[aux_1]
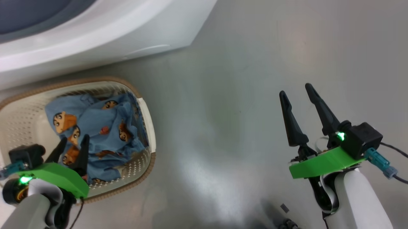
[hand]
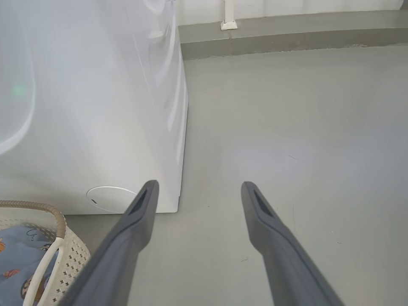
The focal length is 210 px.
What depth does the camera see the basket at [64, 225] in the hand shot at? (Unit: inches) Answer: 11.6 inches
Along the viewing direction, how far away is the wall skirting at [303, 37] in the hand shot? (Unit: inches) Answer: 34.5 inches
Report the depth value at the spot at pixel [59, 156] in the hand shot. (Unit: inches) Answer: 11.1 inches
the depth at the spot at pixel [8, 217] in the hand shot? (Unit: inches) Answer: 13.8 inches
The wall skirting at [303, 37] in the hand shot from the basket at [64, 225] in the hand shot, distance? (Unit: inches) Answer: 40.2 inches
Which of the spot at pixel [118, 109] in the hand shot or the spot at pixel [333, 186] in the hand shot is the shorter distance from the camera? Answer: the spot at pixel [118, 109] in the hand shot
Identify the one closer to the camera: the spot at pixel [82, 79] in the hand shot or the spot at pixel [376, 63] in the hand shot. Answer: the spot at pixel [82, 79] in the hand shot
